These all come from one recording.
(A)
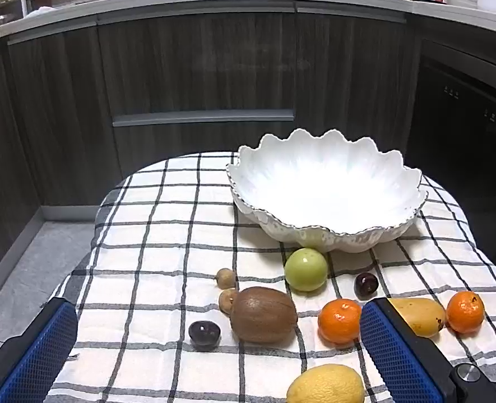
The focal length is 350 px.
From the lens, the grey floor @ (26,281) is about 98.1 cm away.
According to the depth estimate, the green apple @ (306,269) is 36.0 cm from the camera.
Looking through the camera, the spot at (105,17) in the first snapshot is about 85.5 cm away.
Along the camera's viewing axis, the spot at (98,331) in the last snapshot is 31.6 cm out.
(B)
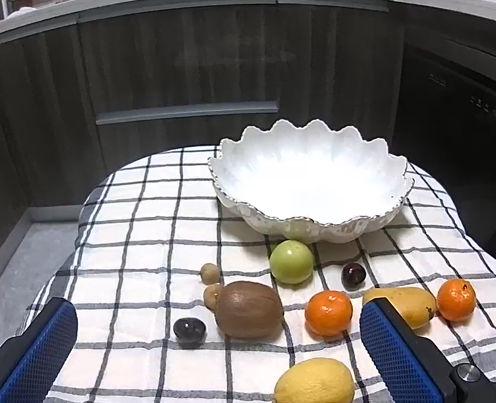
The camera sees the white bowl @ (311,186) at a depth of 53.9 cm.
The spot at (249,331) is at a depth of 29.1 cm.
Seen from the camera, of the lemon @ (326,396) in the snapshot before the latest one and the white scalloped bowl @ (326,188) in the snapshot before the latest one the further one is the white scalloped bowl.
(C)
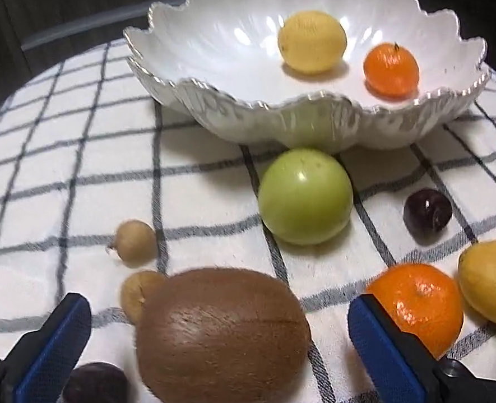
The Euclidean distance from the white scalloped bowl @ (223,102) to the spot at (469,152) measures 19.0 cm.
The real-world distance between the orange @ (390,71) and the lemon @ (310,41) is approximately 7.0 cm.
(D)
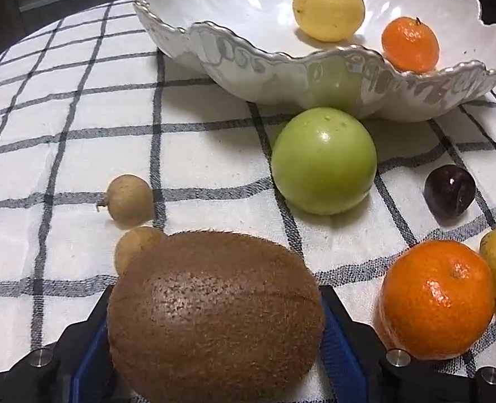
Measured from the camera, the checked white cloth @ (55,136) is 19.4 cm away.
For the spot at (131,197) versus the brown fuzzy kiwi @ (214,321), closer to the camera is the brown fuzzy kiwi @ (214,321).
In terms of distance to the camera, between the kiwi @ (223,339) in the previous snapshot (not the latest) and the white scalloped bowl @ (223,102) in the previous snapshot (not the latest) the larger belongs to the white scalloped bowl.
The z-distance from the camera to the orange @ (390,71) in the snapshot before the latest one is 23.8 cm.
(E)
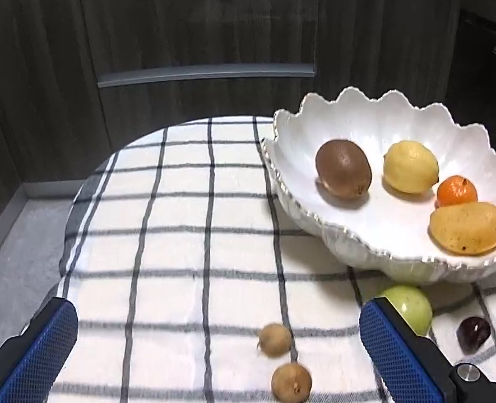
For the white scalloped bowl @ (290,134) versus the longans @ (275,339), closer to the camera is the longans.
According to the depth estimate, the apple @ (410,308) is 20.4 cm from the camera.
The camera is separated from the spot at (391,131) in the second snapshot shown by 110.7 cm.
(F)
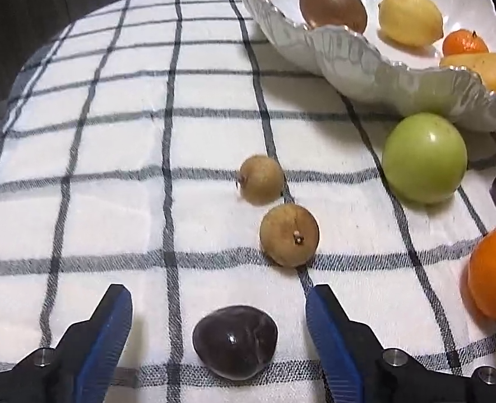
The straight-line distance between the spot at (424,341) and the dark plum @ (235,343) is 8.5 cm.
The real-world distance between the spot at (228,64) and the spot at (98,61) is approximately 11.3 cm.
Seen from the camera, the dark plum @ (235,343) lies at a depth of 10.6 cm.
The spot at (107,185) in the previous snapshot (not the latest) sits 37.1 cm from the camera.
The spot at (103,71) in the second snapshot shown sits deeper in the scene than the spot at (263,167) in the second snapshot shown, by 37.7 cm.
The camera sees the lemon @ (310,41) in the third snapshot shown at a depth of 25.9 cm.
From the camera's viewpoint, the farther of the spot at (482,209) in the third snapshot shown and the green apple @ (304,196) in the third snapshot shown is the spot at (482,209) in the third snapshot shown.
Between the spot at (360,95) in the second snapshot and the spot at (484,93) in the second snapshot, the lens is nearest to the spot at (484,93) in the second snapshot.
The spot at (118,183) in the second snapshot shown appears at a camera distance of 55.8 cm.
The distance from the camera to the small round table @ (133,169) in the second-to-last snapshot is 39.4 cm.
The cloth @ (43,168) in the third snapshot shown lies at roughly 23.2 cm from the camera.
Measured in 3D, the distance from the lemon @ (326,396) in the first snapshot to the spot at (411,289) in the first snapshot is 21.0 cm.
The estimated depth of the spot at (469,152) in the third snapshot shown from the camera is 22.1 cm.
